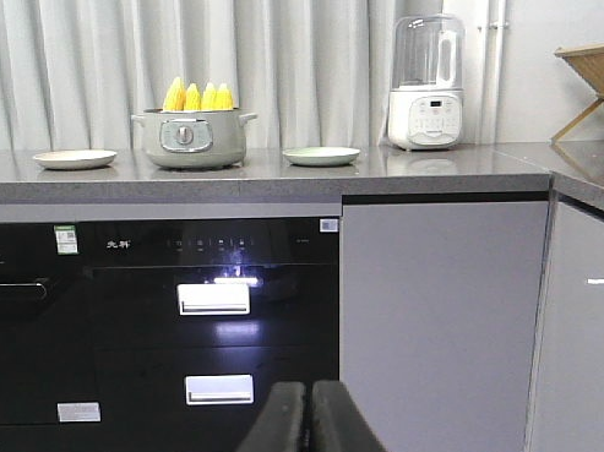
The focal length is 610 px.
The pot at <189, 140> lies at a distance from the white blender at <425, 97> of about 0.69m.
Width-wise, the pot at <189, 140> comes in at 0.13m.
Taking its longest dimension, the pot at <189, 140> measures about 0.24m.
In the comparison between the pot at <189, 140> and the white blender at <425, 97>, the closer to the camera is the pot.
